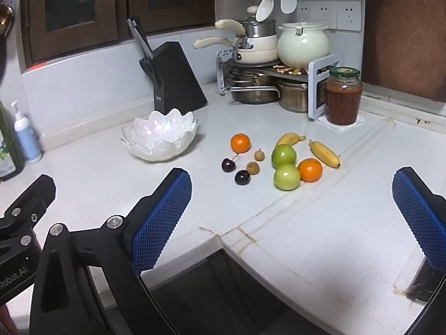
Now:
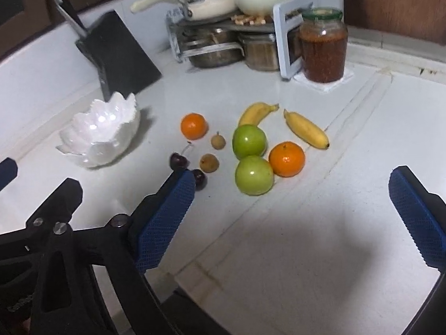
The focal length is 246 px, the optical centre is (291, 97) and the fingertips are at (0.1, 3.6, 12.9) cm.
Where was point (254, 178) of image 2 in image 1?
[287, 178]
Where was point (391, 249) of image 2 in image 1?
[377, 230]
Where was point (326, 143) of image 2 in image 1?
[338, 164]
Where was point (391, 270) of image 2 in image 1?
[376, 243]
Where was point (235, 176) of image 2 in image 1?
[274, 175]
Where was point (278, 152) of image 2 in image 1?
[304, 164]
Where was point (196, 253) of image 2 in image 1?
[240, 222]
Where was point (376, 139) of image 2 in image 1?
[375, 164]
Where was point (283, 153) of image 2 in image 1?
[308, 164]
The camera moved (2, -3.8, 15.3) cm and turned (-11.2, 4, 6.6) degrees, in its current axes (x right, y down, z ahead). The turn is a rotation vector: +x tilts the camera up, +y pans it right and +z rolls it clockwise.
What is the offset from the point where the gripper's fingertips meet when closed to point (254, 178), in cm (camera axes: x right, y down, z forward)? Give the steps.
In image 1: (287, 178)
Lens distortion: small
Without the rotation = (287, 178) rotated by (11.2, -4, -6.6) degrees = (277, 128)
Shift in y = 128 - 178 = -50 px
Pixels from centre = 128 - 97 = 31 px
Depth = (focal length * move down - pixels from centre * move ahead) / shift = (246 * (-3.8) - 31 * 15.3) / (-50) = (-934.8 - 474.3) / (-50) = -1409.1 / (-50) = 28.2 cm
Right of the camera ≈ -4.4 cm
Down from the camera ≈ 9.8 cm
Offset = (right, down, depth) - fingertips = (-4.4, 9.8, 28.2) - (0.1, 3.6, 12.9) = (-4.5, 6.2, 15.3) cm
Between the fingers? no
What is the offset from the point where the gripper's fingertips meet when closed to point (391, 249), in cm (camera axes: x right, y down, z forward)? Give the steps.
In image 1: (377, 230)
Lens distortion: too large to triangulate
Depth ≈ 20.8 cm
Right of the camera ≈ 10.5 cm
Down from the camera ≈ 16.0 cm
Offset = (right, down, depth) - fingertips = (10.5, 16.0, 20.8) - (0.1, 3.6, 12.9) = (10.4, 12.4, 7.9) cm
Between the fingers? no
